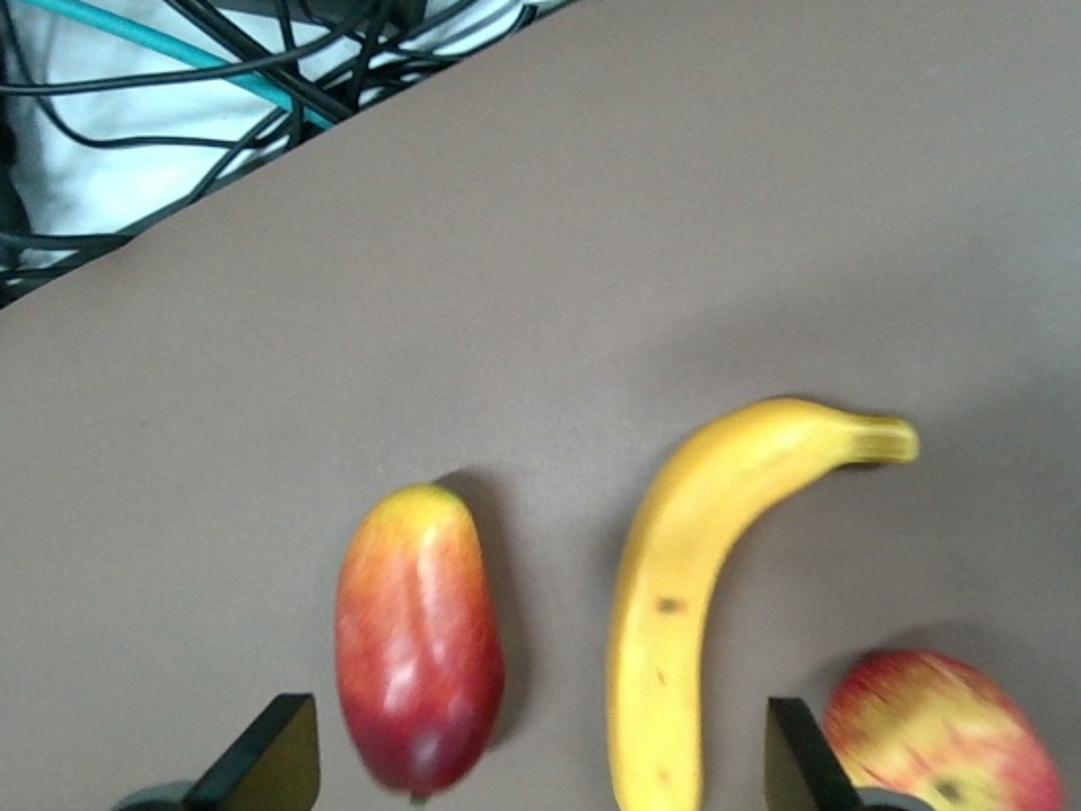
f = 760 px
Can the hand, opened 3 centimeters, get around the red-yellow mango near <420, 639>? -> No
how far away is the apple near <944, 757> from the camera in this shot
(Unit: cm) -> About 24 centimeters
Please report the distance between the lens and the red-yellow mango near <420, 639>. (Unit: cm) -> About 28 centimeters
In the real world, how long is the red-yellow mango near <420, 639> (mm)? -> About 113 millimeters
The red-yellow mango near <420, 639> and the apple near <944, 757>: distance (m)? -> About 0.18 meters
